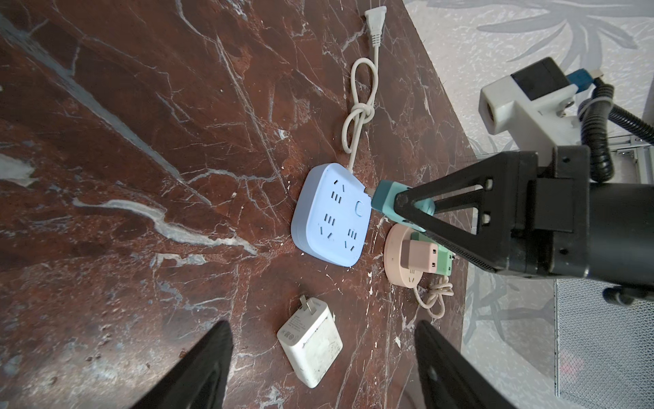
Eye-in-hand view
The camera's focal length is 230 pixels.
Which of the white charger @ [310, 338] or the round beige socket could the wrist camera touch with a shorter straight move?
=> the white charger
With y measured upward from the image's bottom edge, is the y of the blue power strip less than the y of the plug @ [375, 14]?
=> yes
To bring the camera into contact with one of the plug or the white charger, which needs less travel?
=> the white charger
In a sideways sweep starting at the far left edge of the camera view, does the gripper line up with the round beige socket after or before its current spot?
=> after
